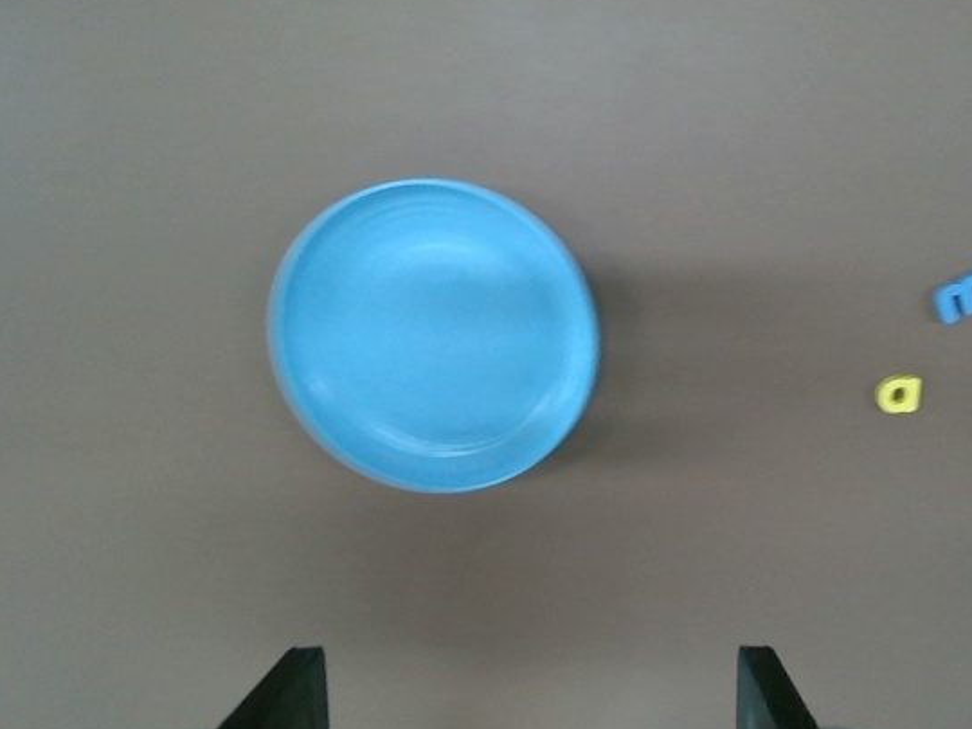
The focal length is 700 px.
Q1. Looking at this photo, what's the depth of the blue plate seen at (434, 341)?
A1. 17.3 in, roughly.

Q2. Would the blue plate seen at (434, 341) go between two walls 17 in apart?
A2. yes

